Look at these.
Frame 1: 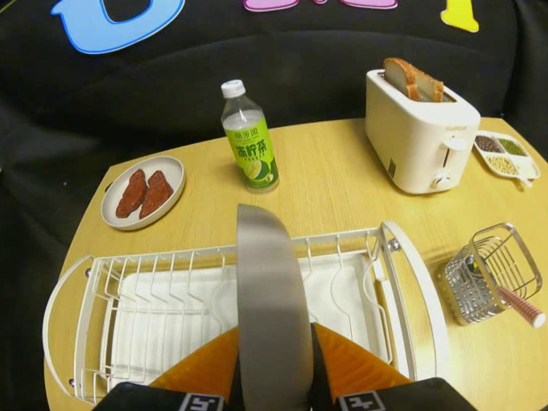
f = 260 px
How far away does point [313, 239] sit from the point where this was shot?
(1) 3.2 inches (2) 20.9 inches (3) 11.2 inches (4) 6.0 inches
(3)
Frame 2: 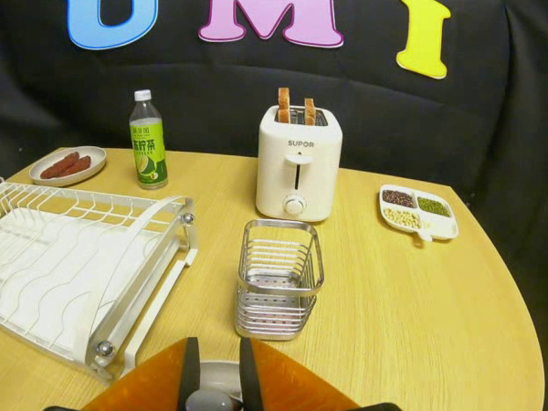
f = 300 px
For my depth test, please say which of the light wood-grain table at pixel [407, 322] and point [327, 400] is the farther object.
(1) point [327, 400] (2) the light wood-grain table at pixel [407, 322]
(2)
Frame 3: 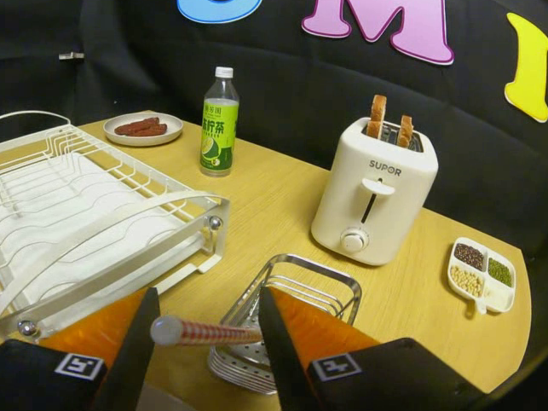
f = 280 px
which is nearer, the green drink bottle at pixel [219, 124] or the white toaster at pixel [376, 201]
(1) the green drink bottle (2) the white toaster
(2)
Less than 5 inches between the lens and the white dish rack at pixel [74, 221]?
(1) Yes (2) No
(2)
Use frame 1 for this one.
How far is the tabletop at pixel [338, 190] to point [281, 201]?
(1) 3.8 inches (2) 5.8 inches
(1)
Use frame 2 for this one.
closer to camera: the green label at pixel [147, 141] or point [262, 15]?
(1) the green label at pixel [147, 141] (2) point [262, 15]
(1)
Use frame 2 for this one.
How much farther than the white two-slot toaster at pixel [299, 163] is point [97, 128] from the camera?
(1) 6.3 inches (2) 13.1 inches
(2)
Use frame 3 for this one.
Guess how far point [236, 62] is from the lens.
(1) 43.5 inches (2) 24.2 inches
(2)
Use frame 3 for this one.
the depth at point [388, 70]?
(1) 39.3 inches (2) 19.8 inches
(2)
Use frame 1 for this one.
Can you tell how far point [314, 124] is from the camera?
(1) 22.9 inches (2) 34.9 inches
(1)
